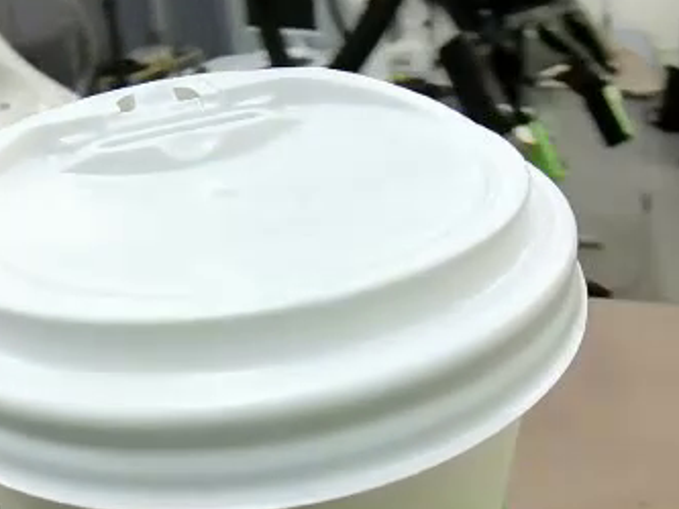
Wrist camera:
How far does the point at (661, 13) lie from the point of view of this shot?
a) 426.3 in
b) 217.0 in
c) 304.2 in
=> b) 217.0 in
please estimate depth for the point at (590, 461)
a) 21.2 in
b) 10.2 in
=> a) 21.2 in
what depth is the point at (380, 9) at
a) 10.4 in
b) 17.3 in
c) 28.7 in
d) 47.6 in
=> b) 17.3 in
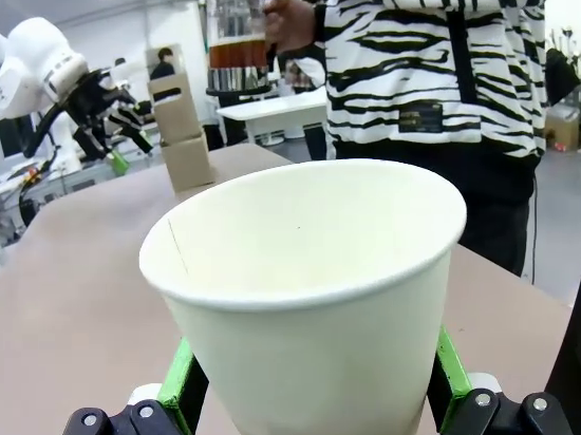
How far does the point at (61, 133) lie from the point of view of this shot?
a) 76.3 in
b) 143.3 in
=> a) 76.3 in
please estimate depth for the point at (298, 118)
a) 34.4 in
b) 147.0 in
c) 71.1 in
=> c) 71.1 in
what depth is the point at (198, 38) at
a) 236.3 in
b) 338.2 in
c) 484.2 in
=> a) 236.3 in
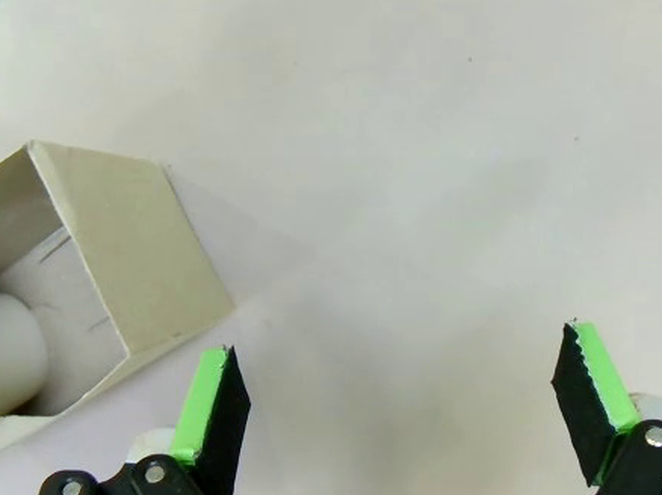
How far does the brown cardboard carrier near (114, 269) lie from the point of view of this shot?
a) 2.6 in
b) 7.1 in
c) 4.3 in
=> b) 7.1 in
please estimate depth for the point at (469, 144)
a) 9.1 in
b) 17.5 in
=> a) 9.1 in
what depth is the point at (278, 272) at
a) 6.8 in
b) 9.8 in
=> b) 9.8 in
